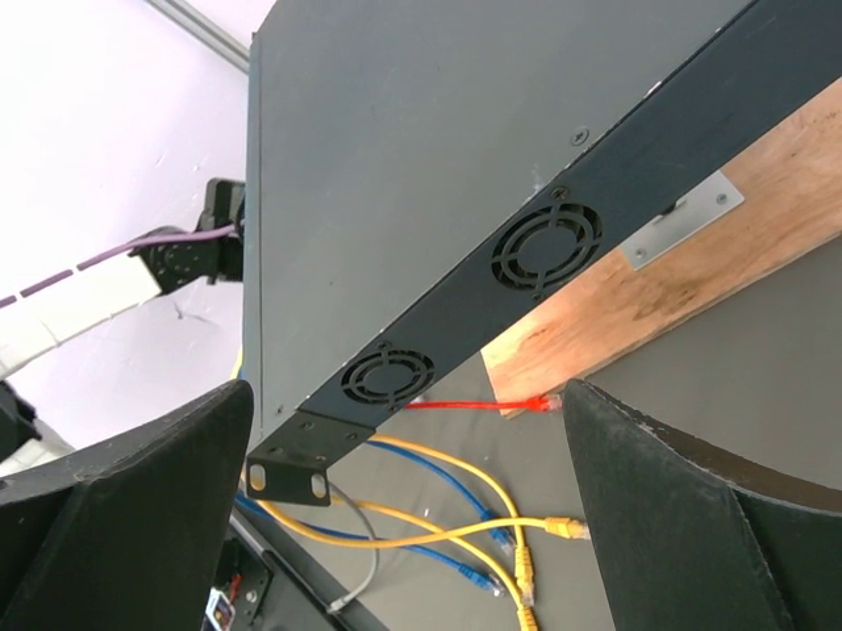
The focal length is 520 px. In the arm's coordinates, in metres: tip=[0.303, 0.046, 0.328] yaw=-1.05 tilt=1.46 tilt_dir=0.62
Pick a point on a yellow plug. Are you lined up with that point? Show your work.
Yellow plug: at (562, 526)
Where the gripper would land if it went straight down: (717, 529)
Error right in the picture ≈ -0.110 m
Error up in the picture ≈ 0.013 m
Picture right, in the arm's axes = (cos(yaw), sin(yaw)) = (cos(-1.05), sin(-1.05)) = (0.498, -0.867)
Picture up, in the arm's axes = (-sin(yaw), cos(yaw)) = (0.867, 0.498)
Move = error right * picture right + error up * picture up = -0.110 * (0.498, -0.867) + 0.013 * (0.867, 0.498) = (-0.044, 0.102) m
New position = tip + move = (0.303, 0.046) + (-0.044, 0.102) = (0.259, 0.148) m
Distance to move = sqrt((-0.044)^2 + 0.102^2) = 0.111 m
Lined up (within 0.02 m)? 0.111 >= 0.02, so no
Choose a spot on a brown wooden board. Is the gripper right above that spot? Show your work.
Brown wooden board: at (615, 308)
Where the gripper would land if it went straight down: (717, 529)
Error right in the picture ≈ -0.028 m
Error up in the picture ≈ 0.186 m
Picture right, in the arm's axes = (cos(yaw), sin(yaw)) = (cos(-1.05), sin(-1.05)) = (0.498, -0.867)
Picture up, in the arm's axes = (-sin(yaw), cos(yaw)) = (0.867, 0.498)
Move = error right * picture right + error up * picture up = -0.028 * (0.498, -0.867) + 0.186 * (0.867, 0.498) = (0.147, 0.117) m
New position = tip + move = (0.303, 0.046) + (0.147, 0.117) = (0.450, 0.163) m
Distance to move = sqrt(0.147^2 + 0.117^2) = 0.188 m
Lined up (within 0.02 m)? 0.188 >= 0.02, so no
